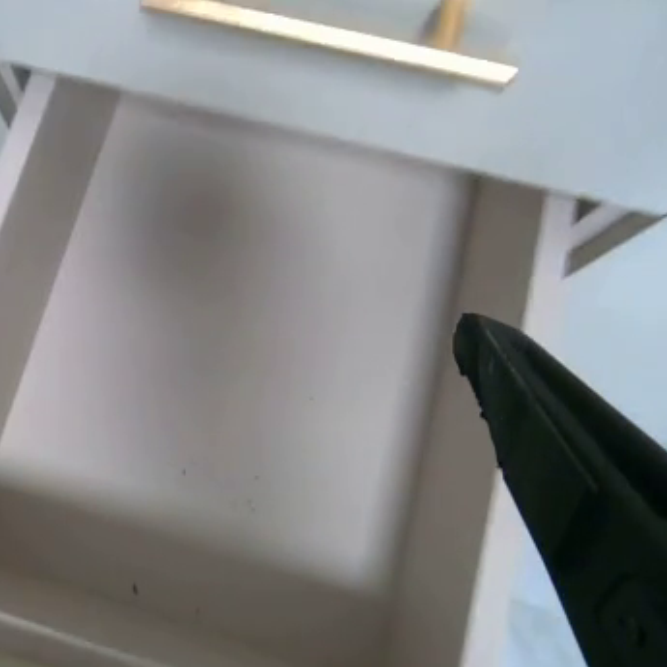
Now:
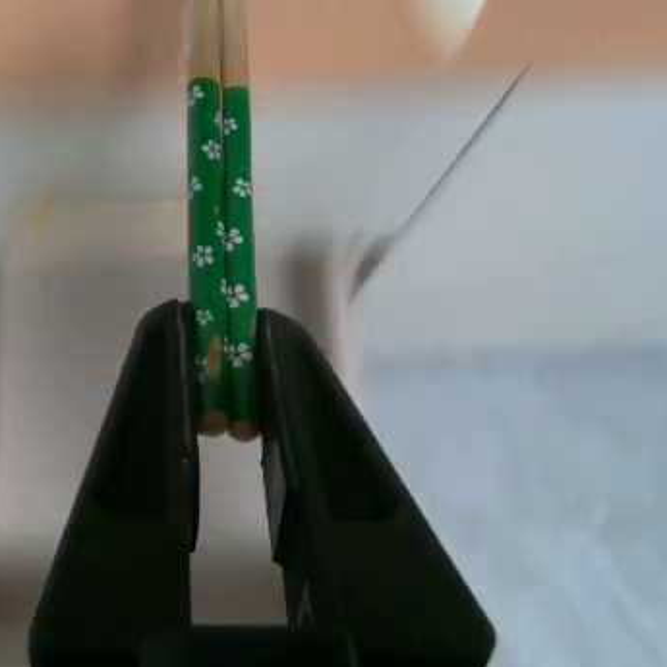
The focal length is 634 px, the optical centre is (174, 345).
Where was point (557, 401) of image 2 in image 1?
out of view
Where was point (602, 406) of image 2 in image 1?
out of view
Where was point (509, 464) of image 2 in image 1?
hidden
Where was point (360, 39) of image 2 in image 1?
out of view
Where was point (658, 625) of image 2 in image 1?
out of view
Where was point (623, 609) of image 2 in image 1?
out of view
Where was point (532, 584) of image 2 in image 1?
out of view
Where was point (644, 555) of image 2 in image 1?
out of view
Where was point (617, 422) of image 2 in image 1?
out of view
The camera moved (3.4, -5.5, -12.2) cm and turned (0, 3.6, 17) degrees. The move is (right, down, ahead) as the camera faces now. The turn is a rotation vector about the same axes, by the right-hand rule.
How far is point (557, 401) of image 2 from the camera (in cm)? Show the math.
In image 1: out of view, so can't triangulate
Depth by eye ≈ 88.4 cm
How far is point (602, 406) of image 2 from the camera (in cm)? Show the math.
In image 1: out of view, so can't triangulate
Depth by eye ≈ 88.0 cm
